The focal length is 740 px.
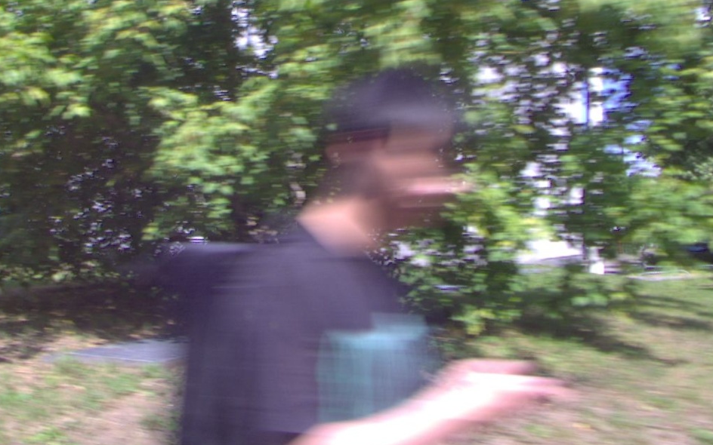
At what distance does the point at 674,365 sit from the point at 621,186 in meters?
1.32

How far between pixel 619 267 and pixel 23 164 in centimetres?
434

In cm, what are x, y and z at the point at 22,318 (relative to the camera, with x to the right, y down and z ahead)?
(-279, 77, 579)

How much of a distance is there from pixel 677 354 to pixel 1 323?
4983mm

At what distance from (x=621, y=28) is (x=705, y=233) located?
1676mm

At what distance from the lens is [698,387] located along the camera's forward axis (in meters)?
4.66

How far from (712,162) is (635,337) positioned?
100 feet

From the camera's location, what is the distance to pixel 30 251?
4918 millimetres

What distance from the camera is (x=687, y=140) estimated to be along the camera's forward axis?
6414 mm

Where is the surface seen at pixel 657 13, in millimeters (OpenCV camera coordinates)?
(1173, -802, 3270)

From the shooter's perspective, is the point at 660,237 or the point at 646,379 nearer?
the point at 646,379

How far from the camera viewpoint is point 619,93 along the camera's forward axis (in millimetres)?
6520

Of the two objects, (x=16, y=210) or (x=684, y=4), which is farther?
(x=16, y=210)

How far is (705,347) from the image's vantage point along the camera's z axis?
19.3ft

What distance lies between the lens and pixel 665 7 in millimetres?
3242

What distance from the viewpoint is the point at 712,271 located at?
4946 mm

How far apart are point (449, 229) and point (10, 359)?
344 cm

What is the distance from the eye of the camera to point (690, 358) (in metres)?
5.50

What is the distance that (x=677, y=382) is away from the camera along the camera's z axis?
470 cm

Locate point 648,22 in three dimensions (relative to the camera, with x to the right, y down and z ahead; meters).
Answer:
(1.20, -0.81, 3.45)

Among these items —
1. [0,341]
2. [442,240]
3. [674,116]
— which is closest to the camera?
[442,240]

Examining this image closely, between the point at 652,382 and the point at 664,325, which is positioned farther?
the point at 664,325

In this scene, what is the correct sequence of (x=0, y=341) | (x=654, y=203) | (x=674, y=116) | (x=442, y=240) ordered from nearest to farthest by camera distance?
(x=442, y=240) < (x=0, y=341) < (x=654, y=203) < (x=674, y=116)
